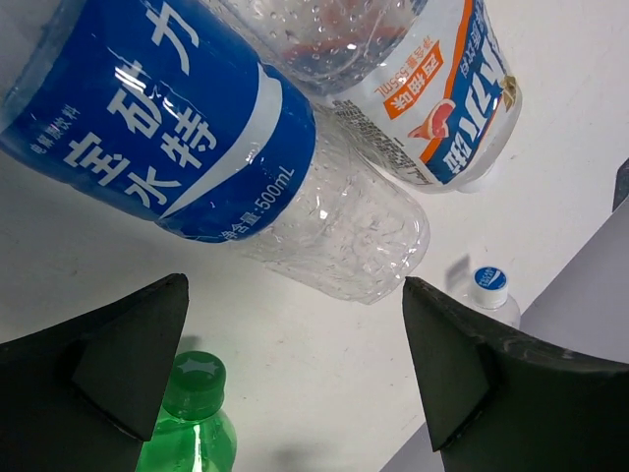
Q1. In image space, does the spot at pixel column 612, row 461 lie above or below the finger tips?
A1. below

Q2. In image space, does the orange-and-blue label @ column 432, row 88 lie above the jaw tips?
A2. yes

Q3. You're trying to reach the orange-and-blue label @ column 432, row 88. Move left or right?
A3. right

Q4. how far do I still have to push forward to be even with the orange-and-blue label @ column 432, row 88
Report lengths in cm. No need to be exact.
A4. 4 cm

